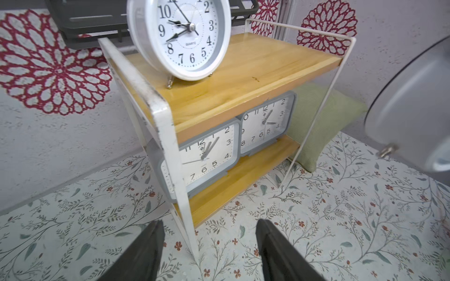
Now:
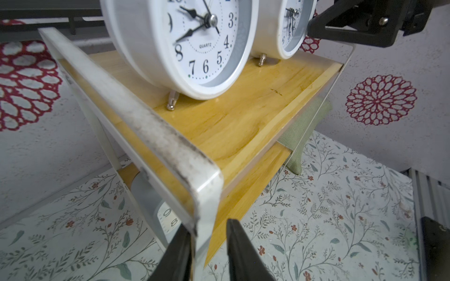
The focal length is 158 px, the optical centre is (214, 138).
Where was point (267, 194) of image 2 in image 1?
[278, 189]
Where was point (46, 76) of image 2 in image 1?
[102, 74]
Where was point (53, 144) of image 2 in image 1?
[103, 126]
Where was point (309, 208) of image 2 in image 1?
[323, 208]
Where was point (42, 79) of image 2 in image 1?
[99, 76]
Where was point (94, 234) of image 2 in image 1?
[125, 199]
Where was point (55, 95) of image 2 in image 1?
[107, 88]
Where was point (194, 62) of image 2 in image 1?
[182, 54]
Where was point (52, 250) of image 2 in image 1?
[96, 205]
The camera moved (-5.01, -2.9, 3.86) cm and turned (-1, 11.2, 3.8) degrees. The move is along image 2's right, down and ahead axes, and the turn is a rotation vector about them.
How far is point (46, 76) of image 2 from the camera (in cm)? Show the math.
Same point in image 1: (102, 74)
Lens distortion: small
Without the rotation = (102, 74) rotated by (1, -11.2, -3.8) degrees = (41, 68)
Disparity in y = 68 − 76 = -8 px, too small to triangulate
Depth ≈ 30.4 cm
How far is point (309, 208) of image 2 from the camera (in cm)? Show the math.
Same point in image 1: (323, 208)
Lens distortion: small, but non-square pixels can throw off triangulation
Depth ≈ 43.1 cm
